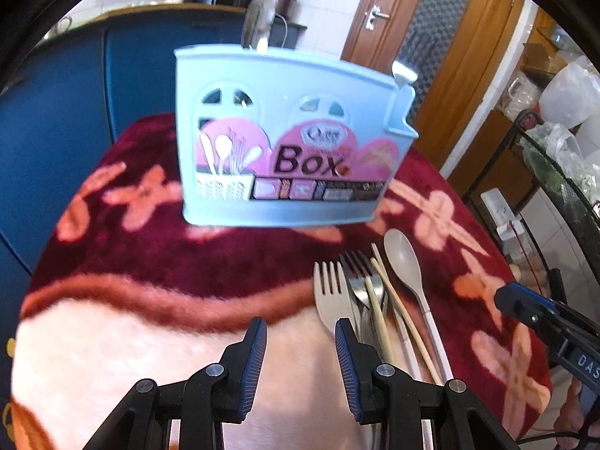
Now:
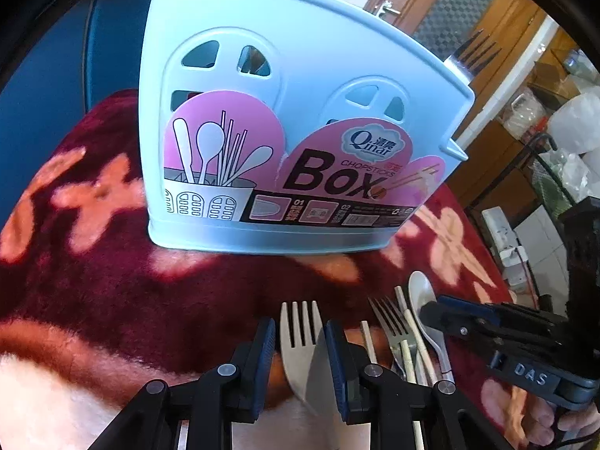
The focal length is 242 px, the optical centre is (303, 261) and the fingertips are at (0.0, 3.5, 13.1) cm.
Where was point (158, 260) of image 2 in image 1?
[192, 232]
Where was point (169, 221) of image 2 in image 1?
[199, 203]
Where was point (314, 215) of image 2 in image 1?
[299, 192]
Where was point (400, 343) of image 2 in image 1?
[365, 283]
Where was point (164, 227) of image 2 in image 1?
[196, 208]
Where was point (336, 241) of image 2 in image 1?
[323, 214]
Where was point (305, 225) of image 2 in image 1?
[295, 200]
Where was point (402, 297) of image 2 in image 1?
[377, 251]
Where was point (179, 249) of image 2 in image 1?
[207, 225]
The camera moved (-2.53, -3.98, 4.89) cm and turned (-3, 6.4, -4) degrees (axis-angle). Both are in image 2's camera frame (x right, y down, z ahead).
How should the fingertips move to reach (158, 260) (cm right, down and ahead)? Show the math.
In image 1: (192, 232)
Lens distortion: too large to triangulate
Estimated depth ≈ 12.0 cm
Right of the camera ≈ -8.2 cm
Down from the camera ≈ -0.1 cm
From the fingertips = (right, down, depth) - fingertips = (-8.2, -0.1, 12.0) - (0.0, 3.5, 13.1) = (-8.2, -3.6, -1.1) cm
Would closing now pinch that exact spot? no
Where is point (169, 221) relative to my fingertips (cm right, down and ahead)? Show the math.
In image 1: (199, 203)
Lens distortion: too large to triangulate
Estimated depth ≈ 11.6 cm
Right of the camera ≈ -7.3 cm
Down from the camera ≈ -2.2 cm
From the fingertips = (right, down, depth) - fingertips = (-7.3, -2.2, 11.6) - (0.0, 3.5, 13.1) = (-7.3, -5.7, -1.5) cm
Would closing now pinch that exact spot? no
